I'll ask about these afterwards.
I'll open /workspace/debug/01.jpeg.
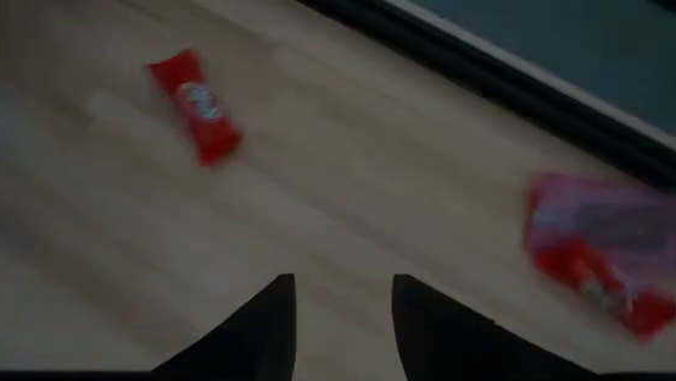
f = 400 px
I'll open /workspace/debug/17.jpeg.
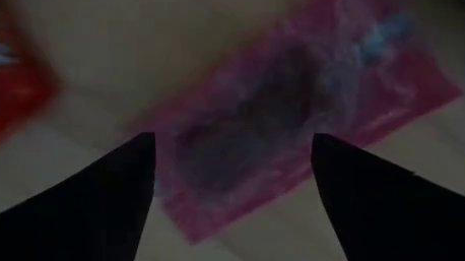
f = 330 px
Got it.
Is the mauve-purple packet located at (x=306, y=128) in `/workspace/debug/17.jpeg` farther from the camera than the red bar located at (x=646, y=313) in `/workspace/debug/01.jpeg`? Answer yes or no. no
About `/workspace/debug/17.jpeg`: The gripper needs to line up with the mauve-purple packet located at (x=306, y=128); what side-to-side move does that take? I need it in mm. right: 27 mm
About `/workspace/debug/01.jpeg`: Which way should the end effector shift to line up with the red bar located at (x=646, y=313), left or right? right
